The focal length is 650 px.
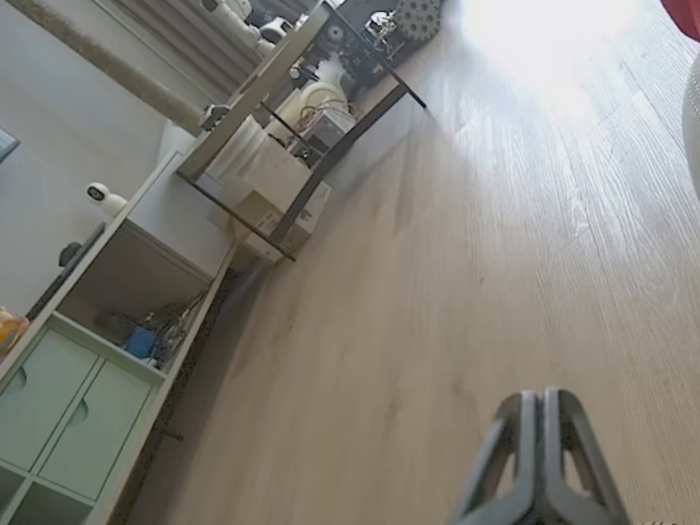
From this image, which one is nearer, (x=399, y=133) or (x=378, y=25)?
(x=399, y=133)

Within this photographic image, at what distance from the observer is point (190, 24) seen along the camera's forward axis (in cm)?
404.7

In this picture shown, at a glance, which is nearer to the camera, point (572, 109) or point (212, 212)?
point (572, 109)

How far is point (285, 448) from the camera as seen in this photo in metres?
1.538

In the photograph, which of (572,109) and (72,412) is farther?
(72,412)

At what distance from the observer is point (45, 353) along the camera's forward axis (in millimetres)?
1962

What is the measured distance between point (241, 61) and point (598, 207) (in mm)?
3336

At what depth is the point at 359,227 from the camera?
219.4cm

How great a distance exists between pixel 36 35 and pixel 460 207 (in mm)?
2621

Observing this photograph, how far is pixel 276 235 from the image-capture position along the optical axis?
2638 millimetres

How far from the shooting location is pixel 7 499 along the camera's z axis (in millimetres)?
1758

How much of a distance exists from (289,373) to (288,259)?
0.899 metres

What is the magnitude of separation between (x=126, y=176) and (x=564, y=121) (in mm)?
2254

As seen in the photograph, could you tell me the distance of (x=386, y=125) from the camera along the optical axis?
286.8cm

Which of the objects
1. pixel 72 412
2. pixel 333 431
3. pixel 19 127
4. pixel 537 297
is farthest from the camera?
pixel 19 127

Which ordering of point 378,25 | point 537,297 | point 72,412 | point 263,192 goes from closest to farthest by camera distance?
1. point 537,297
2. point 72,412
3. point 263,192
4. point 378,25

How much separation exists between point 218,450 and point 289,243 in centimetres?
96.5

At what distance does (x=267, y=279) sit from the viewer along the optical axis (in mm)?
2806

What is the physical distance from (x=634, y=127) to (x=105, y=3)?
11.751 feet

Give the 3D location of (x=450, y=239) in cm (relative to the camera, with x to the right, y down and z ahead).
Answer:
(22.6, -5.2, 151.9)

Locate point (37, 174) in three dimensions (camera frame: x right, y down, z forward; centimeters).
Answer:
(-113.4, -32.2, 290.2)

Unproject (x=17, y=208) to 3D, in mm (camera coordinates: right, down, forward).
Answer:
(-1129, -179, 2722)

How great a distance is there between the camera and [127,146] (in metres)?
3.322
